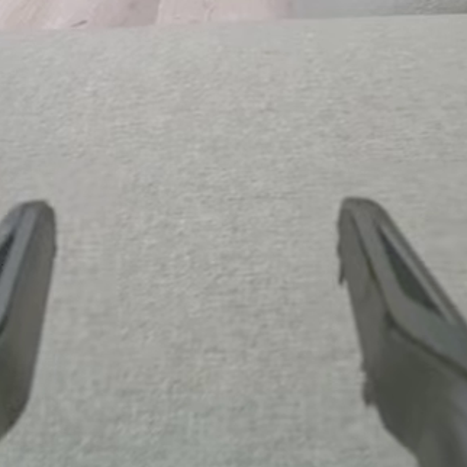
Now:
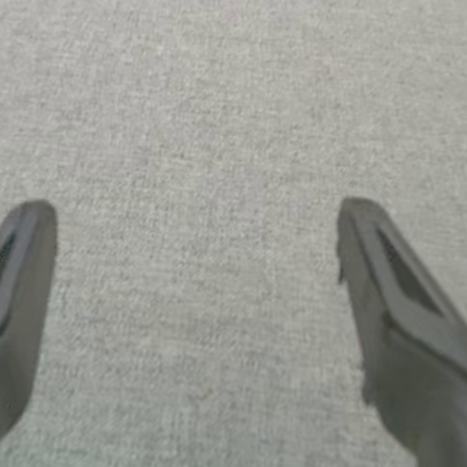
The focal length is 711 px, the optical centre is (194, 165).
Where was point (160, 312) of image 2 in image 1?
out of view
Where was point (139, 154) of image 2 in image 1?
[173, 354]
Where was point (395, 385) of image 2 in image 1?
on the gripper
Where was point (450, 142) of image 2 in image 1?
out of view
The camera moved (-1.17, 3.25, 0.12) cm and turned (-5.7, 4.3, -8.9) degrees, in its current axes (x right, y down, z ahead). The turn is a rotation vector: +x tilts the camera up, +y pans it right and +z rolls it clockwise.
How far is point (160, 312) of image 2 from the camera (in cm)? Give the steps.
Match in image 1: out of view, so can't triangulate
Estimated depth ≈ 15.9 cm
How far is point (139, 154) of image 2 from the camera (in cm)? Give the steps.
Match in image 1: (173, 354)
Lens distortion: small
Corrected for the turn = (173, 354) rotated by (5.7, -4.3, 8.9) degrees = (97, 272)
Shift in y = 272 - 154 = 118 px
Pixels from centre = 272 - 165 = 107 px
Depth = (focal length · move down - pixels from centre · move ahead) / shift = (711 · 3.25 - 107 · 0.12) / 118 = (2310.75 - 12.84) / 118 = 2297.91 / 118 = 19.5 cm
